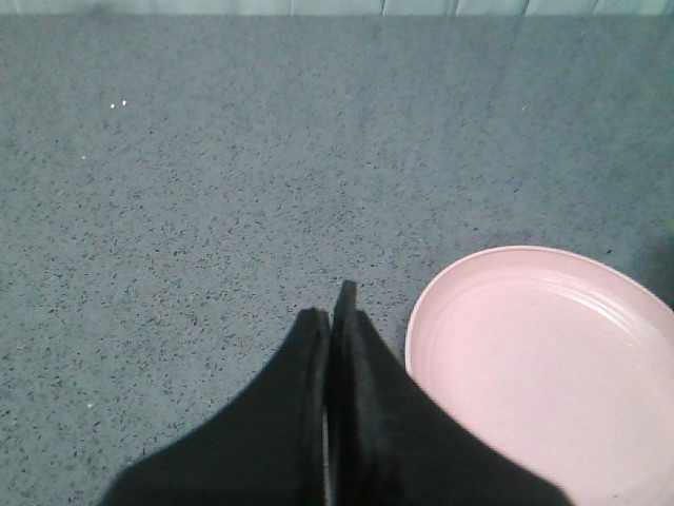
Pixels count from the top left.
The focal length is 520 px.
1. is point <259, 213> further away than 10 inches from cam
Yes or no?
Yes.
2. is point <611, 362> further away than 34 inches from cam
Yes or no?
No.
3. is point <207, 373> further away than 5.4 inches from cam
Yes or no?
Yes.
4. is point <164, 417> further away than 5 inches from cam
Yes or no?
Yes.
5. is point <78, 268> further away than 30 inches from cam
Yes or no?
No.
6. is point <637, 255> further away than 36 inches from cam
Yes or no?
No.
